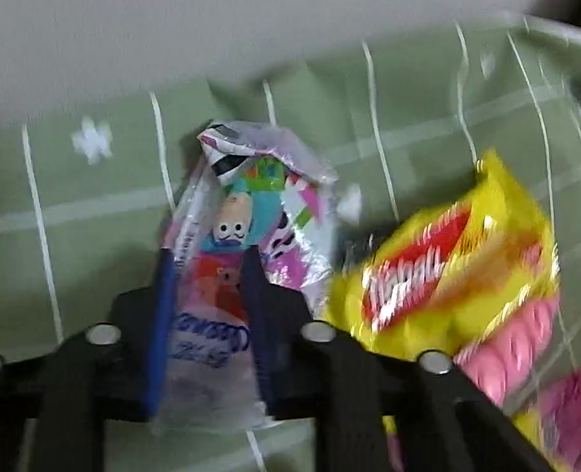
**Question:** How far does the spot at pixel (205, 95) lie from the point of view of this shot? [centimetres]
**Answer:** 13.5 cm

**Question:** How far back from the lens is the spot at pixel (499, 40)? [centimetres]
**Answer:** 14.9 cm

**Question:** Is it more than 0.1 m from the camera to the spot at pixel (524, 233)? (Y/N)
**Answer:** Y

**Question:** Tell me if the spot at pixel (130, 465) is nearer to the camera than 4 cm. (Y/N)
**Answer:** N

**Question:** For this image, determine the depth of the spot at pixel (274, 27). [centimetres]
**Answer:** 12.3 cm

